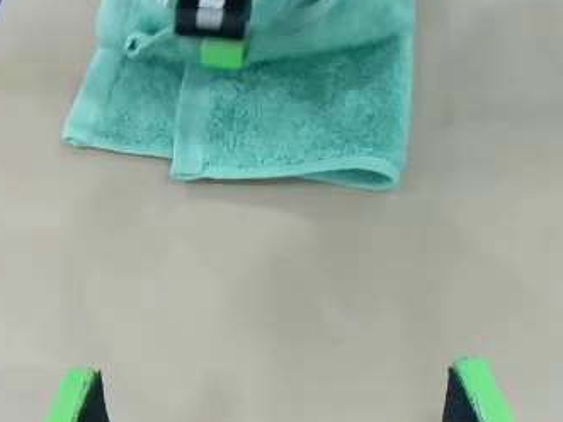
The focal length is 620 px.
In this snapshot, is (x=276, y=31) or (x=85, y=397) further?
(x=276, y=31)

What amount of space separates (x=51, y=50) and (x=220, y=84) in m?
0.123

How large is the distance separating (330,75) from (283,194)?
8.1cm

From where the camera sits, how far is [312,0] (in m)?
0.360

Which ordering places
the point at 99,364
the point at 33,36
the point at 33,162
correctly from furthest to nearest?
the point at 33,36 → the point at 33,162 → the point at 99,364

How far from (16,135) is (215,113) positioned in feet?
0.417

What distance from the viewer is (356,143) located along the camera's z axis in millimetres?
348

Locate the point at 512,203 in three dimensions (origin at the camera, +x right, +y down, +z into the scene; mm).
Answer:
(131, -4, 334)

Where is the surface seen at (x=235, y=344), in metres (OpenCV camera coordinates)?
(-0.023, 0.067, 0.306)

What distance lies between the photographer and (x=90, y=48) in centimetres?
38.3

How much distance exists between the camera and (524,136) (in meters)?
0.351

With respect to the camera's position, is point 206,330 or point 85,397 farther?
point 206,330

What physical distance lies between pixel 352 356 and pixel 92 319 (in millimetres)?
137

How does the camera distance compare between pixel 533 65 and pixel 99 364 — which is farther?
pixel 533 65

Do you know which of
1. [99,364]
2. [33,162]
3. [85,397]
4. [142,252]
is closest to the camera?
[85,397]

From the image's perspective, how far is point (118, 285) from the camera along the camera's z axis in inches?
12.58

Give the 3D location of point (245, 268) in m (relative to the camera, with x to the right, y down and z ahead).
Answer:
(-0.019, 0.030, 0.322)

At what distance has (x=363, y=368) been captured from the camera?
0.300 meters

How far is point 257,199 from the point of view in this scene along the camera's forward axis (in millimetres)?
338

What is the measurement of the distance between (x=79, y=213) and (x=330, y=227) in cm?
14.1

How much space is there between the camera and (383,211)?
0.334 meters

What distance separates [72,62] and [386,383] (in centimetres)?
27.6

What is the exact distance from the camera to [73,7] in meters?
0.399
